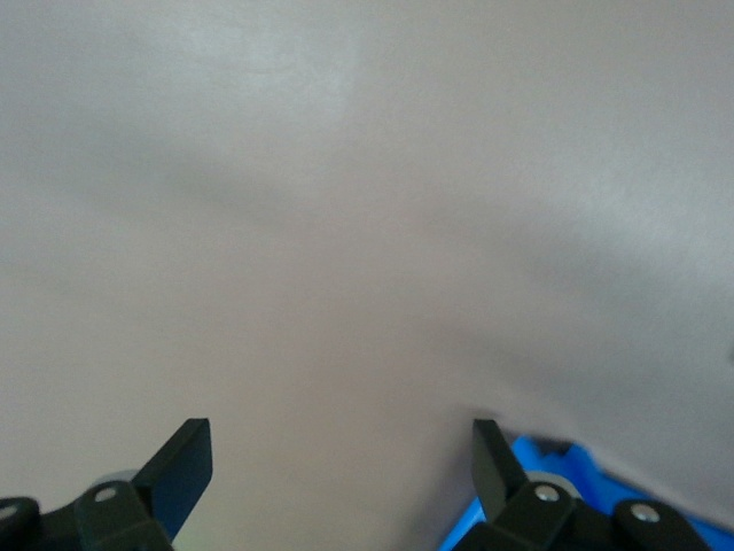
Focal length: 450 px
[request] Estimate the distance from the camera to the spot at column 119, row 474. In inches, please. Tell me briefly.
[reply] Depth: 19.7 inches.
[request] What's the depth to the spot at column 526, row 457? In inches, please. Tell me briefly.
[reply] Maybe 14.9 inches.
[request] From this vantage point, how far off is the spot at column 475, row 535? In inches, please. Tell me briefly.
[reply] 3.3 inches from the camera.
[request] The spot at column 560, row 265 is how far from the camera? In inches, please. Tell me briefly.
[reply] 14.9 inches, roughly.
